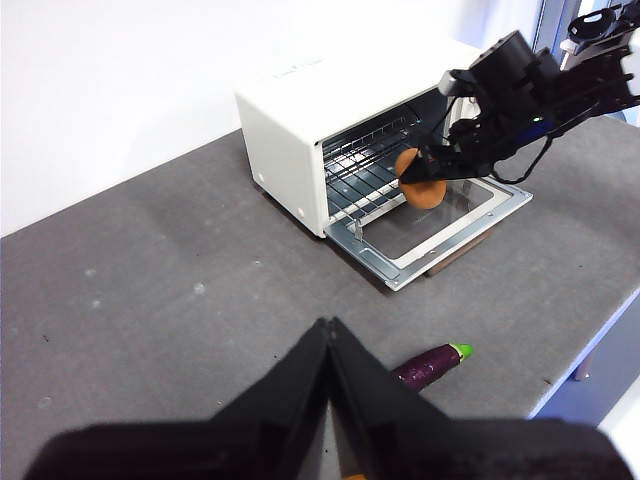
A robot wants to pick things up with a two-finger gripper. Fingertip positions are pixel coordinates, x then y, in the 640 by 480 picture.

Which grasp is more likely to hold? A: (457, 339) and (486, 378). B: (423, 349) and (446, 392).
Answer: B

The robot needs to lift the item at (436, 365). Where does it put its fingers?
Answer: [[422, 350], [453, 383]]

